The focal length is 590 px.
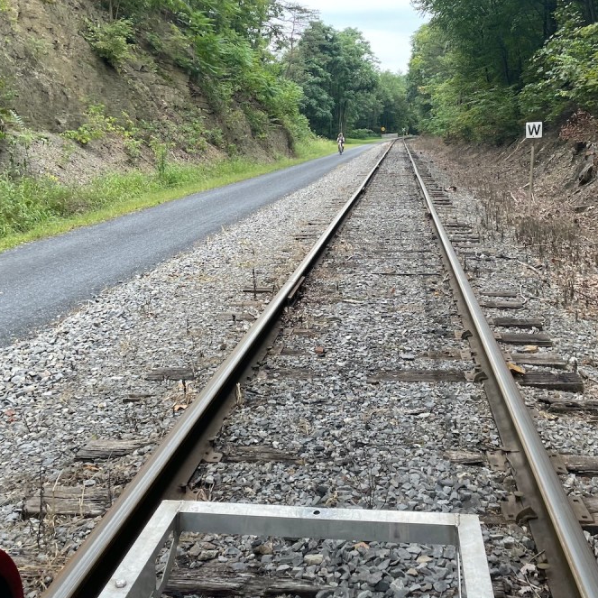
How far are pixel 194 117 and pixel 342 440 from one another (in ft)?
78.0

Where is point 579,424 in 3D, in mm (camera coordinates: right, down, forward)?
(1648, 736, 3377)

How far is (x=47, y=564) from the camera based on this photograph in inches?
93.3

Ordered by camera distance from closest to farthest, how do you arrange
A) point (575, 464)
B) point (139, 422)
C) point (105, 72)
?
point (575, 464) < point (139, 422) < point (105, 72)

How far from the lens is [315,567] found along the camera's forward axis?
2293 mm

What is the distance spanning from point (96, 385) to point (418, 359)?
2.35m

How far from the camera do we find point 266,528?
5.89 feet

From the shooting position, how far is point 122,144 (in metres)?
19.2

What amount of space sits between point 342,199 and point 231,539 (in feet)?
41.0

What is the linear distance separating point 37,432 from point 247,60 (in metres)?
28.6

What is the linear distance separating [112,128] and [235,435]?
17941 mm

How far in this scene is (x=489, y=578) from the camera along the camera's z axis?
56.5 inches

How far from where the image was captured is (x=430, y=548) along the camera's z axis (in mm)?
2364

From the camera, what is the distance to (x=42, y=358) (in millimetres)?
4872

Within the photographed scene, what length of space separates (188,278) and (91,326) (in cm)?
186

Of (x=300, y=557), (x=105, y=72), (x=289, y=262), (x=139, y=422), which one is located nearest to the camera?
(x=300, y=557)

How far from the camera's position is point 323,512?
1.77m

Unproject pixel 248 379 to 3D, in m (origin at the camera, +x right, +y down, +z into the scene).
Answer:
(-0.35, 0.56, 4.10)

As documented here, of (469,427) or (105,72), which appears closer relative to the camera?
(469,427)

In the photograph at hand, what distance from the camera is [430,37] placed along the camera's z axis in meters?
38.1

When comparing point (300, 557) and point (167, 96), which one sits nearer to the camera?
point (300, 557)

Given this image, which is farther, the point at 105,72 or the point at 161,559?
the point at 105,72

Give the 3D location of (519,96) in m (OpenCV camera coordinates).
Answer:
(7.67, -7.07, 20.19)
